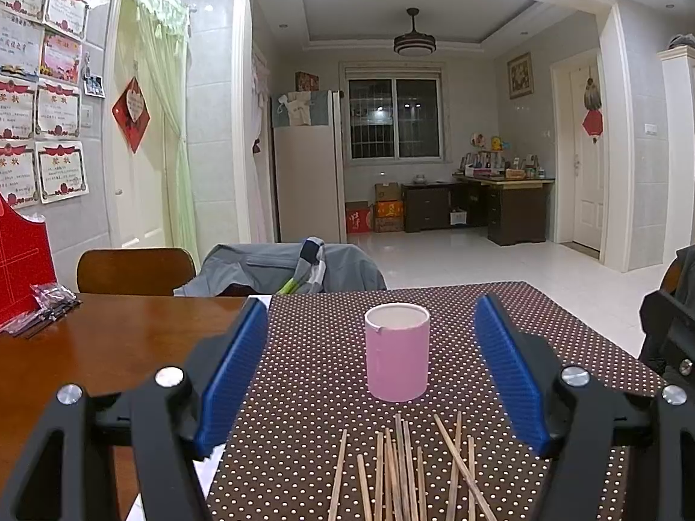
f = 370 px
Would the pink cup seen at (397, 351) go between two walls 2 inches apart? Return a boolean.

False

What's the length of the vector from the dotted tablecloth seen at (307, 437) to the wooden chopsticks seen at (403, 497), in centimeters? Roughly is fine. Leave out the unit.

14

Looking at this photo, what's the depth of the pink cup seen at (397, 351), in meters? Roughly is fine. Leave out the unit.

0.41

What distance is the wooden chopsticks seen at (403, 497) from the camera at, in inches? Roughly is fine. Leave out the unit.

10

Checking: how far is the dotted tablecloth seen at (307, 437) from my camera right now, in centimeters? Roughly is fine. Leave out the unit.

35

